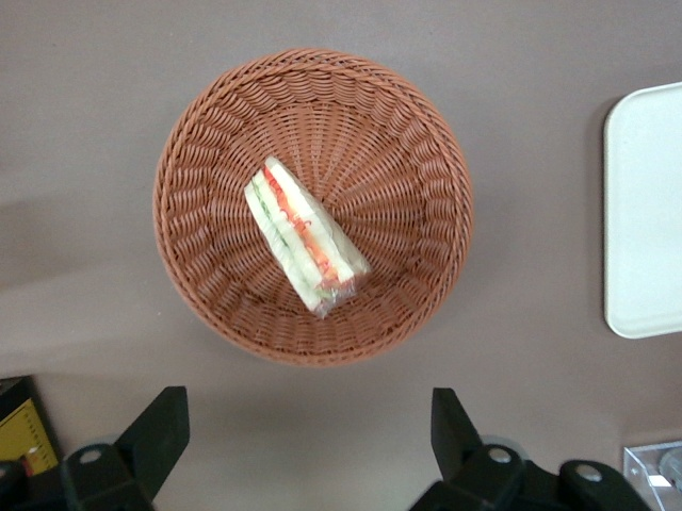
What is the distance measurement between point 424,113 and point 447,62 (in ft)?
0.267

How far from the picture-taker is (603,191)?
42.4 centimetres

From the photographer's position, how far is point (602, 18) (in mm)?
380

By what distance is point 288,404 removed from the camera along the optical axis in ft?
1.616

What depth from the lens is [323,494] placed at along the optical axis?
531 millimetres

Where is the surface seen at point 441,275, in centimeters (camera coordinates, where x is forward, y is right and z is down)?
(39.0, 9.2, 1.3)

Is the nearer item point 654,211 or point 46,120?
point 46,120

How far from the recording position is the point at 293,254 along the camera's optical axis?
335 mm

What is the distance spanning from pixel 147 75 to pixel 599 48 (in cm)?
42.7

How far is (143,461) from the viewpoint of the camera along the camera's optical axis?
11.6 cm

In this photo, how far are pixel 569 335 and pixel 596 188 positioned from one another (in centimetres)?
16.7

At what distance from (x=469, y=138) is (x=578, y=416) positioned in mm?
363

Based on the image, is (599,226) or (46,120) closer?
(46,120)

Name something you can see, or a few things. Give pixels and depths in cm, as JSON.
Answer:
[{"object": "sandwich", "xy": [304, 236], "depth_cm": 33.6}, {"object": "round reddish-brown basket", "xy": [201, 139], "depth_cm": 37.0}, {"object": "cream tray", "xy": [646, 213], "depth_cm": 43.1}]

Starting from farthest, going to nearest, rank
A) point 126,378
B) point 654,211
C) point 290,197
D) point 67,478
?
point 126,378
point 654,211
point 290,197
point 67,478

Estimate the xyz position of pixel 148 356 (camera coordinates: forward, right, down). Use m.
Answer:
(0.473, -0.224, 0.109)

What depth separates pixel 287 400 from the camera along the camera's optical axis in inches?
19.33

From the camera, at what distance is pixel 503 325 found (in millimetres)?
466
